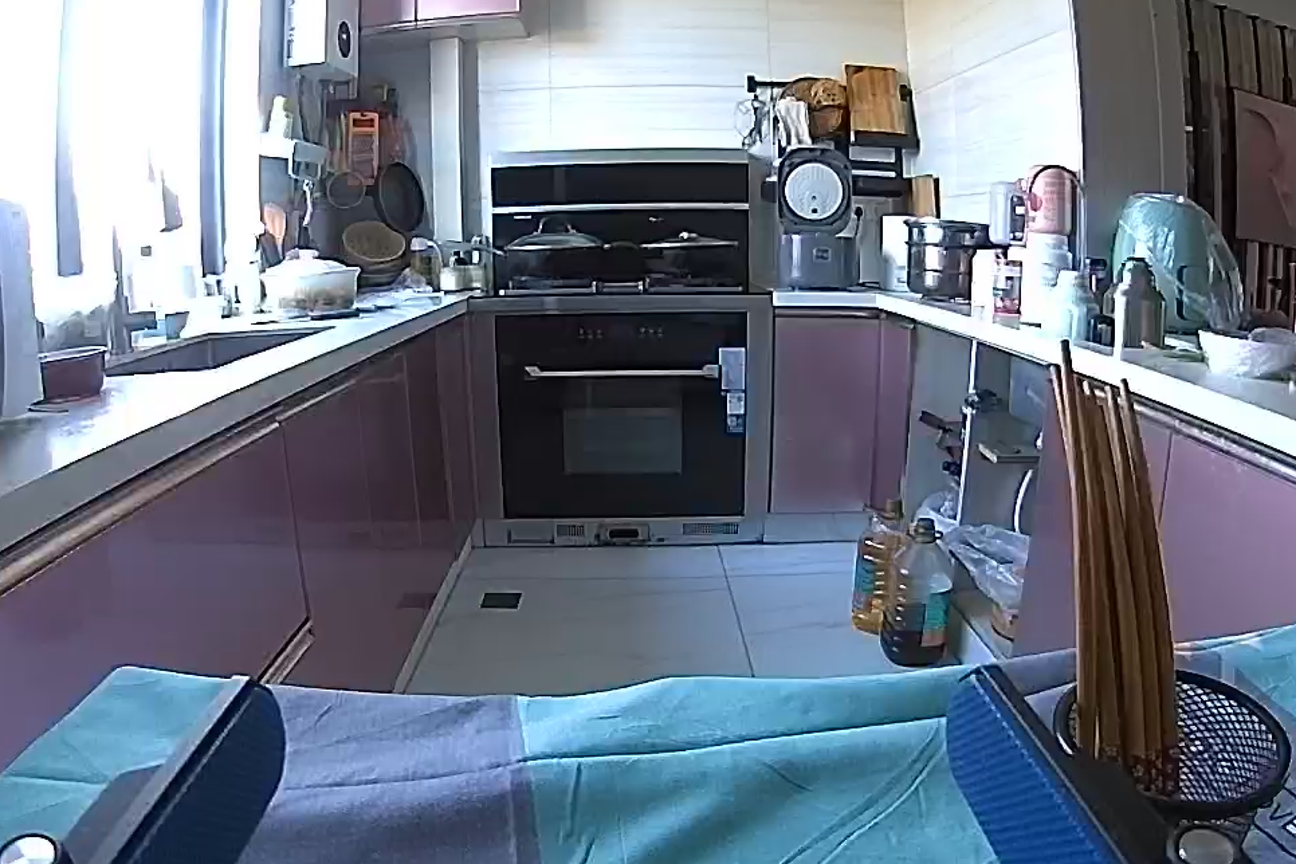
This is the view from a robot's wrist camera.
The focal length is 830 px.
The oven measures 83 centimeters across.
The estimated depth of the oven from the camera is 247 centimeters.
